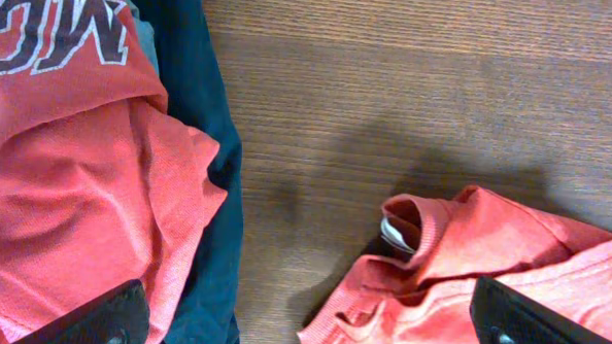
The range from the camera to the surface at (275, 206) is 8.5 in.
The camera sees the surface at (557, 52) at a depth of 8.2 in.
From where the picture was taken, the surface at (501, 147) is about 8.4 in away.
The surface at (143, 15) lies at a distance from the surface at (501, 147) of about 8.9 in.
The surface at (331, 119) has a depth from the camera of 8.4 in.
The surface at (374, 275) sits 8.1 in from the camera.
